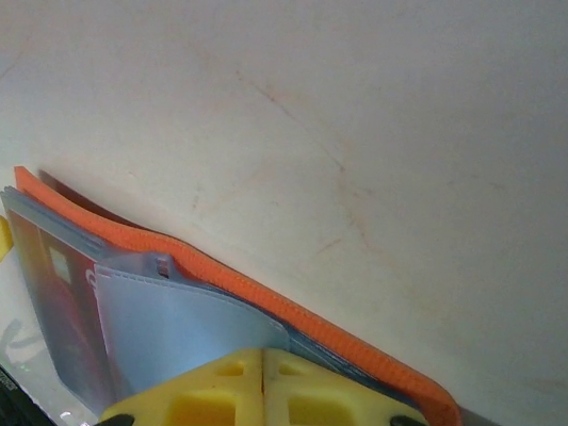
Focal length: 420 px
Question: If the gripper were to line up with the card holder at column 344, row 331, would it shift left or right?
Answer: right

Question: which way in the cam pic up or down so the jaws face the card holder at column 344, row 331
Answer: up

